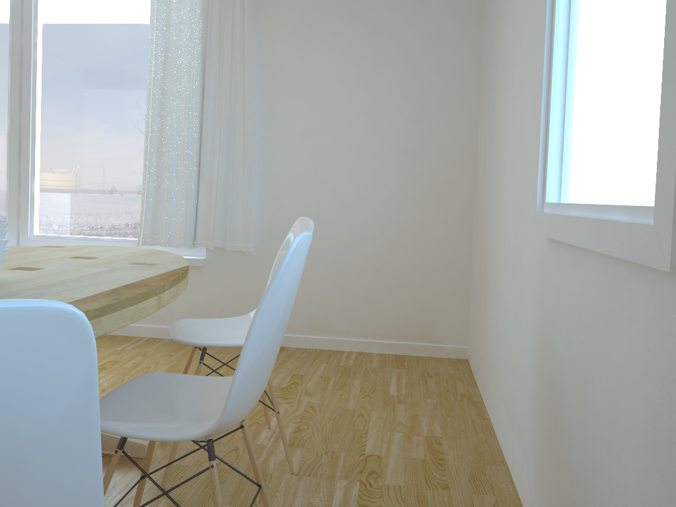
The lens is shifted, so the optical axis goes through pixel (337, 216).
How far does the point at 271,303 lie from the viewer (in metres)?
1.25

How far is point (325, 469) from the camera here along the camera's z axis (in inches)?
83.1

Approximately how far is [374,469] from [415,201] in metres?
1.86

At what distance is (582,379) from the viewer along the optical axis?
1345 mm

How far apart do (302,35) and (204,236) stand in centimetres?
142

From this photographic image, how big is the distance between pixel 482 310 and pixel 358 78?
1.62m

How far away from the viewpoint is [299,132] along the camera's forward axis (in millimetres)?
3716

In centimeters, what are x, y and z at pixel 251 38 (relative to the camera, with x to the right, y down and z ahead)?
(-54, -112, 366)

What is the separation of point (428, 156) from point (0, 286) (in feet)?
8.62

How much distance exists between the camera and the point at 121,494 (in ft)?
6.18

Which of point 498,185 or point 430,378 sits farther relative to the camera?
point 430,378

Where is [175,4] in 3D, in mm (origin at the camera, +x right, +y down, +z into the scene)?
(-1029, -1339, 3695)

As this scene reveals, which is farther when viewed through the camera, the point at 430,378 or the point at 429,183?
the point at 429,183

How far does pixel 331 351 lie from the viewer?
3692 millimetres

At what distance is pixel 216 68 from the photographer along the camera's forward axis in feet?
12.1

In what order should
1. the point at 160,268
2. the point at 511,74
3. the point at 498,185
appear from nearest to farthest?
1. the point at 160,268
2. the point at 511,74
3. the point at 498,185

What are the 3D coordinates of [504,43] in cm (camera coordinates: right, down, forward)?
(77, -80, 272)

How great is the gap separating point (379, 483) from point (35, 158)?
326 centimetres

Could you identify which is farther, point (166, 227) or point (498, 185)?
point (166, 227)

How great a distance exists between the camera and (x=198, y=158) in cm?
370

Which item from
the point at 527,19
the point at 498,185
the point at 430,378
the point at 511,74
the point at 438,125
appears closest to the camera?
the point at 527,19

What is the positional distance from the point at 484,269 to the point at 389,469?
4.11 feet

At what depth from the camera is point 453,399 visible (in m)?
2.90
